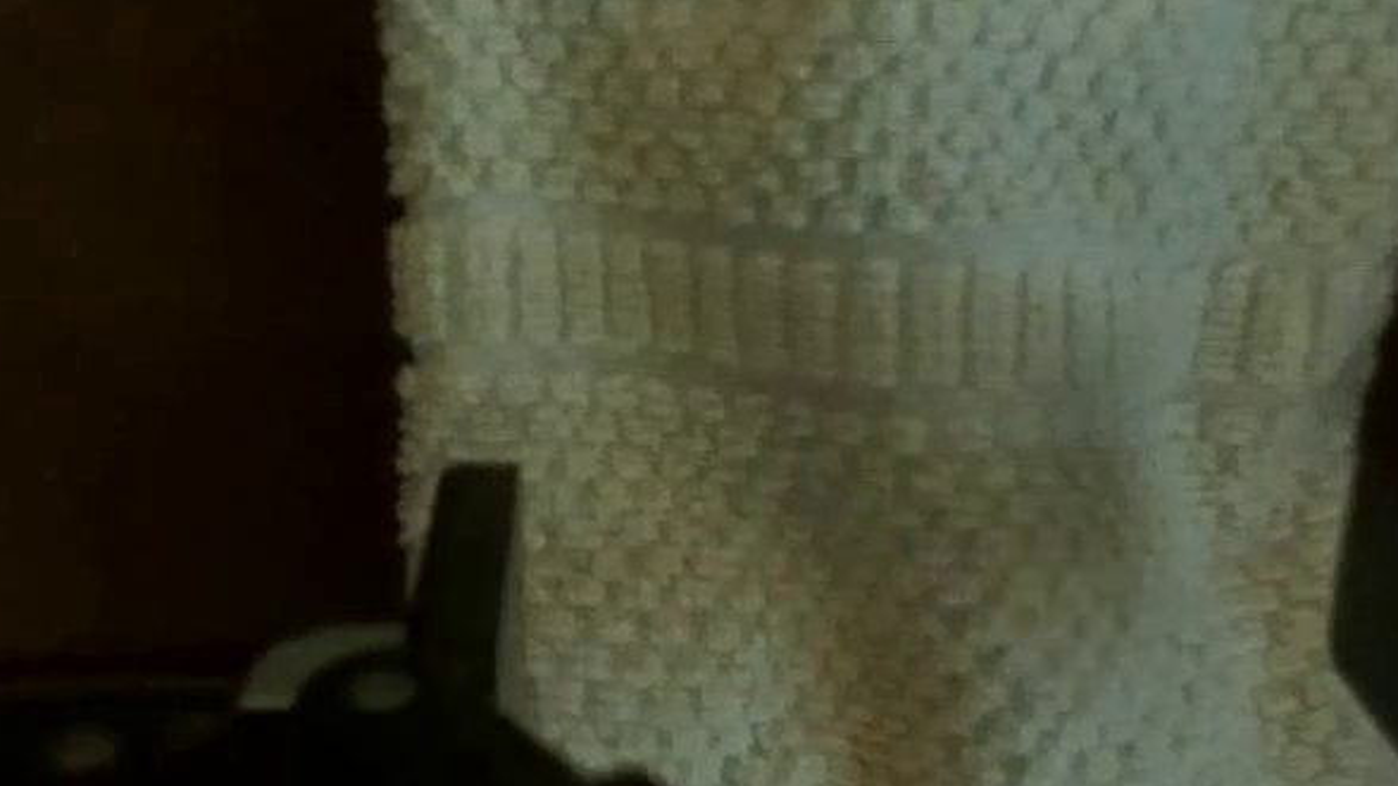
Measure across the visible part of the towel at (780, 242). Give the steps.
Actual size: about 11.3 cm
Opposite edges: (400, 218), (1396, 281)
Size in pixels = sqrt((1396 - 400)^2 + (281 - 218)^2) = 998 px
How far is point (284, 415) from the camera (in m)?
0.203
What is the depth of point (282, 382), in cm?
20.2
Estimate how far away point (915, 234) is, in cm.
18.2
